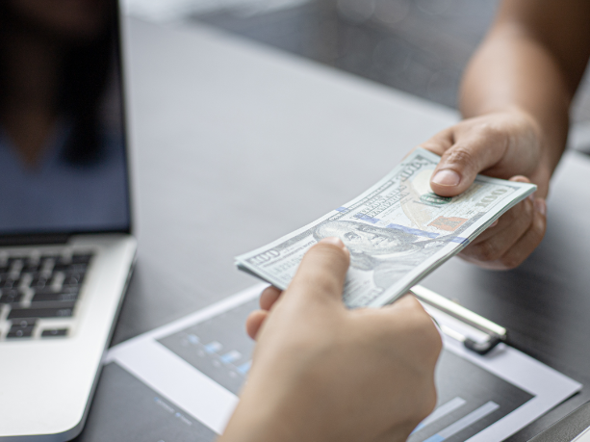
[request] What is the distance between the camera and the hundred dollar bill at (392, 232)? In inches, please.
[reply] 19.1 in.
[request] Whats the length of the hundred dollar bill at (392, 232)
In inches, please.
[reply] 5.7 in.
